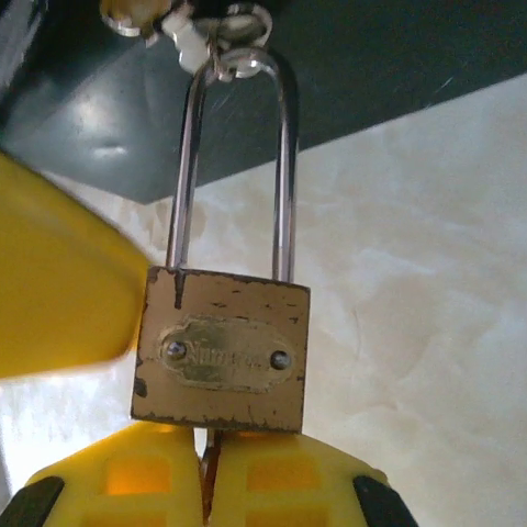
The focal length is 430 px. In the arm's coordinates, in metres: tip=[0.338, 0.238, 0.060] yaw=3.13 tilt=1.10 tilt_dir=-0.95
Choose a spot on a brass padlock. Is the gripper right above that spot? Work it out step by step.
Brass padlock: pixel (221, 351)
Where the gripper would land: (322, 423)
Offset right in the picture ≈ 0.024 m, after correcting for the viewing angle (in raw pixels, the point is left of the landing spot)
Offset up in the picture ≈ 0.012 m
Picture right, in the arm's axes = (cos(yaw), sin(yaw)) = (cos(3.13), sin(3.13)) = (-1.000, 0.012)
Picture up, in the arm's axes = (-sin(yaw), cos(yaw)) = (-0.012, -1.000)
Move = offset right · picture right + offset up · picture up = 0.024 · (-1.000, 0.012) + 0.012 · (-0.012, -1.000) = (-0.024, -0.012) m
Goal = tip + move = (0.338, 0.238) + (-0.024, -0.012) = (0.314, 0.226) m
Length of the move = √((-0.024)² + (-0.012)²) = 0.027 m
Lined up (within 0.02 m)? 0.027 ≥ 0.02, so no
